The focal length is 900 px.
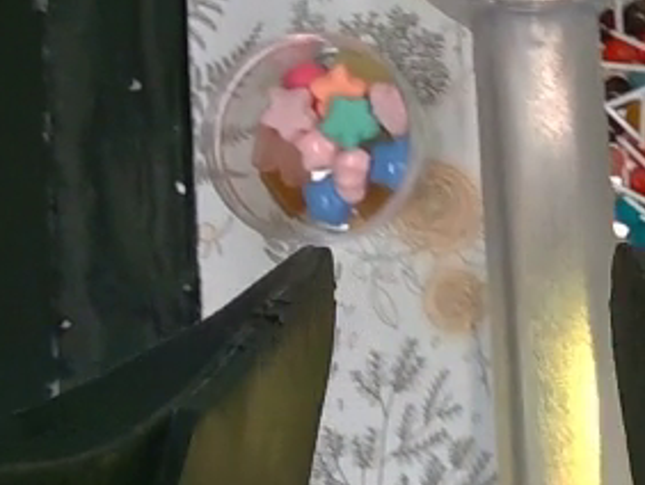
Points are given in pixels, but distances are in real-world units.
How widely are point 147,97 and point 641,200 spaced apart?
0.225 m

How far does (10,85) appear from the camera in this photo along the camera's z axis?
0.437 metres

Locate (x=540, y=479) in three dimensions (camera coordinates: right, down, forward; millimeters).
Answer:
(42, 45, 171)

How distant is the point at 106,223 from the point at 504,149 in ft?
0.972

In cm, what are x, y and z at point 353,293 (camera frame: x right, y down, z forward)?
(1.5, 2.2, 40.7)

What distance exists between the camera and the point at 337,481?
41.6 centimetres

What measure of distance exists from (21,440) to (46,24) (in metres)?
0.384

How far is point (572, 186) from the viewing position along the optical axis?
0.166 m

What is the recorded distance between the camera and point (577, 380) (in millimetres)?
168

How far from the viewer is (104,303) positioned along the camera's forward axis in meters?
0.435

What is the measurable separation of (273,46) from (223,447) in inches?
13.05

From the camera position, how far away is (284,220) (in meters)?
0.409

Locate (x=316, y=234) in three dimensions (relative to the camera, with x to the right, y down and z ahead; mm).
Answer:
(-1, -4, 400)

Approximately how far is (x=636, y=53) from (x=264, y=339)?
294 millimetres

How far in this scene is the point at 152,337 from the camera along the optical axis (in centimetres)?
43.2

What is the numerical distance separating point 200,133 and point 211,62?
32mm

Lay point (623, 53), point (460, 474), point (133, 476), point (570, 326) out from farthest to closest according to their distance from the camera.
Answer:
point (460, 474) > point (623, 53) > point (570, 326) > point (133, 476)

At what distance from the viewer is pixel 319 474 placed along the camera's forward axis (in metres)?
0.418

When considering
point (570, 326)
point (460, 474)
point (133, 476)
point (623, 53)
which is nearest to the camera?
point (133, 476)

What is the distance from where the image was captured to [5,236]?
1.453ft

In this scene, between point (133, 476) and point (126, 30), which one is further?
point (126, 30)

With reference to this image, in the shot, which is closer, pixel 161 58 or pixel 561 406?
pixel 561 406

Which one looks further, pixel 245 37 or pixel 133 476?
pixel 245 37
